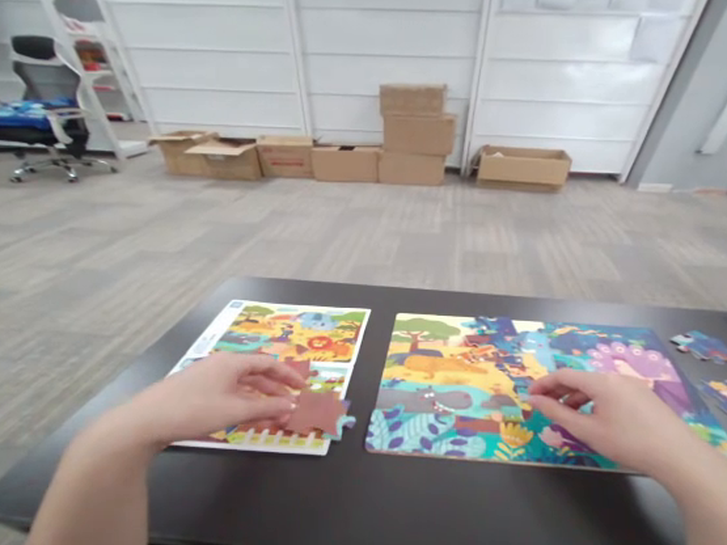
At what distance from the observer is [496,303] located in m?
1.486

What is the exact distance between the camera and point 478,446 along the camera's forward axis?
12.32 inches

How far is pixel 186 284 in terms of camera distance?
1.692 meters

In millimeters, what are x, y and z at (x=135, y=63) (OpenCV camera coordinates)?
(-1404, -1725, 2887)

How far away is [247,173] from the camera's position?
9.466 feet

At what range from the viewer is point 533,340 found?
1.445 feet

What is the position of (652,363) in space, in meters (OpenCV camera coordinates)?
(0.312, 0.129, 0.395)

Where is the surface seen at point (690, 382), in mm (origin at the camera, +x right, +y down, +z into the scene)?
(334, 148, 367)

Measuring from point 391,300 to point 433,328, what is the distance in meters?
1.064

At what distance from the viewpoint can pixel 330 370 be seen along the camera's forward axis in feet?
1.359

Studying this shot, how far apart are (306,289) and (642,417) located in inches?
55.99

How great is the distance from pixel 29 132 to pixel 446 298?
2.849m

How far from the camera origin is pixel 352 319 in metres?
0.496

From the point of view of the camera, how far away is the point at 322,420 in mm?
345

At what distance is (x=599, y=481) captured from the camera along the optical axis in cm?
27.9
